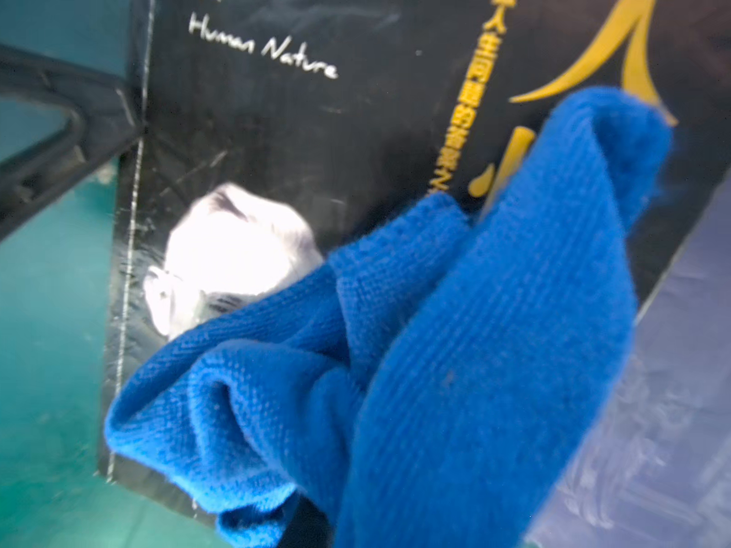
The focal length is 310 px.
What distance is point (340, 59) from the camera at? Give it in millimetres. Roughly is fine. Tell me briefly.
Answer:
Depth: 81 mm.
Looking at this photo, is point (539, 110) farther from the camera than point (93, 197)? Reply YES or NO.
Answer:
NO.
How long would a straight line from point (340, 59) to point (672, 351) be? Give it in millimetres. Roughly is fine. Answer in a sentence.
Answer:
My estimate is 121 mm.
depth of point (608, 95)
Give it in millimetres. Roughly is fine. Answer in a sentence.
Answer:
I'd estimate 68 mm.
How much distance separates the camera from point (133, 72)? Give it in millimetres. Roughly is fine. Tell me briefly.
Answer:
Estimated at 87 mm.
How far into the scene is point (88, 139), counting from the camera? Give it in millimetres. Roughly is fine. Tell me briefly.
Answer:
Estimated at 79 mm.
